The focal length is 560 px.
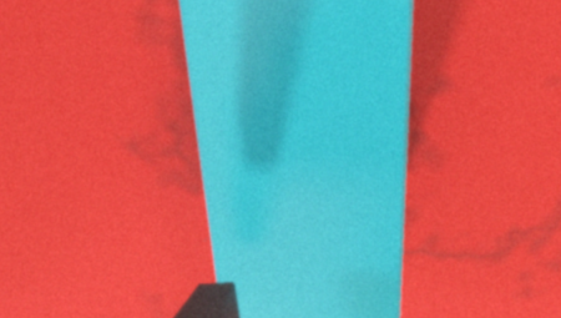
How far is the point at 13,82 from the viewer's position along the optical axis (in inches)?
6.07

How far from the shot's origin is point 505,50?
13.7 centimetres

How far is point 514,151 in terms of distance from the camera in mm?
147

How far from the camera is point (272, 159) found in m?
0.11

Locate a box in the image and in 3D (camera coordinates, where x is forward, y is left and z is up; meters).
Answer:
[302, 115], at (0.105, -0.004, 0.008)

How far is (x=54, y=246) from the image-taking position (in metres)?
0.17
